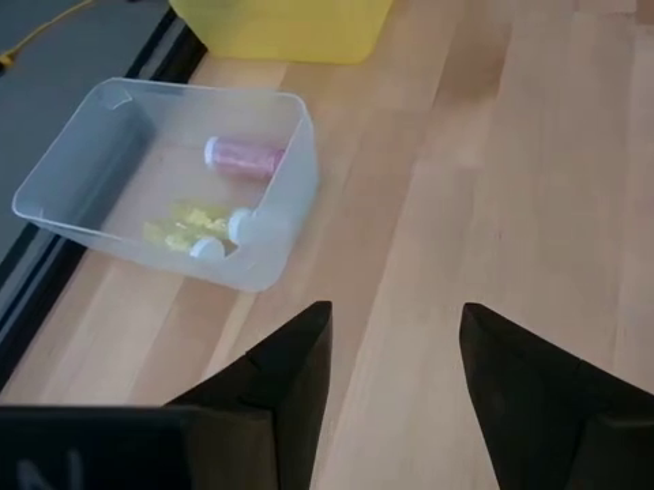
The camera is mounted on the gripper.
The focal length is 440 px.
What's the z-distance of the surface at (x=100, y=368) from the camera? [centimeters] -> 31.3 cm
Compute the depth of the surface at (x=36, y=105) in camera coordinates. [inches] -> 91.0 in
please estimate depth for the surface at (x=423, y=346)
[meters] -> 0.263 m
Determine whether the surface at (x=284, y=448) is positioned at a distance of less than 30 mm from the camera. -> no
